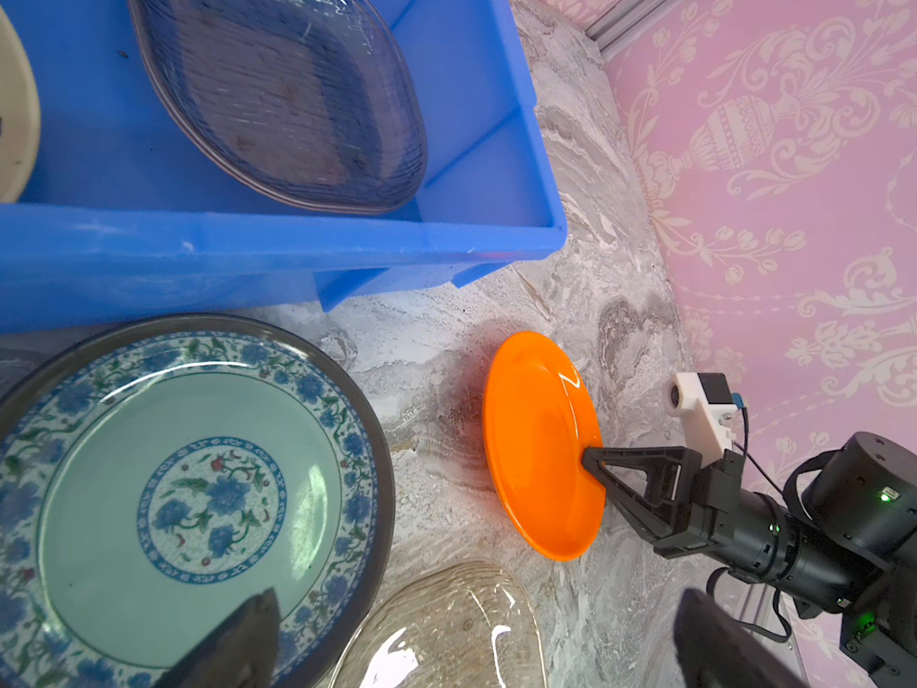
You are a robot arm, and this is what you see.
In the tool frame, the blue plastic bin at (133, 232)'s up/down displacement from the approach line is 69 millimeters up.
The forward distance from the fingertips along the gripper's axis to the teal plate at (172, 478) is 72 millimeters.
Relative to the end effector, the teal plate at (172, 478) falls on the left.
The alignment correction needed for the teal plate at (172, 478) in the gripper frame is 120 millimeters left and 27 millimeters down.
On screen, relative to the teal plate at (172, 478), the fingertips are lower.
